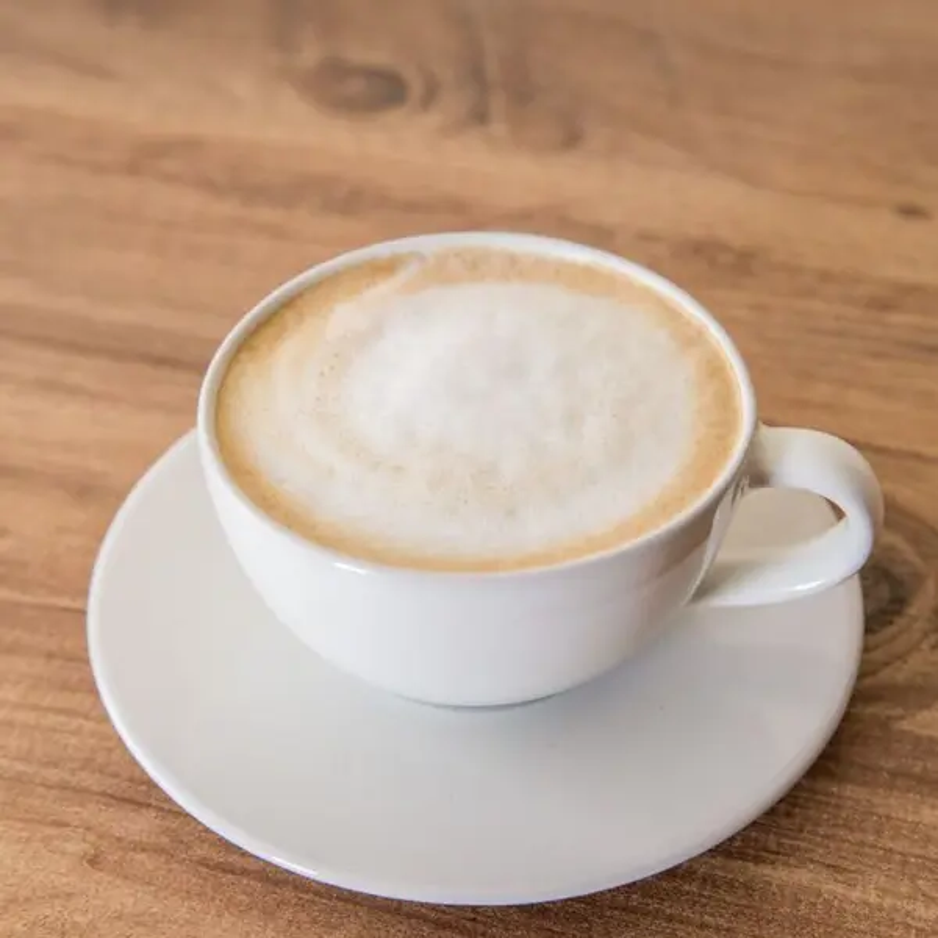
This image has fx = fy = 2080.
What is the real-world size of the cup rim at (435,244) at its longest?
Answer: The estimate for the length of the cup rim at (435,244) is 10.9 cm.
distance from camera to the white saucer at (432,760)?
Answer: The distance between the lens and the white saucer at (432,760) is 38.8 cm.
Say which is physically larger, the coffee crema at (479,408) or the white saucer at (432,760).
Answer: If the white saucer at (432,760) and the coffee crema at (479,408) were placed side by side, the bigger would be the white saucer.
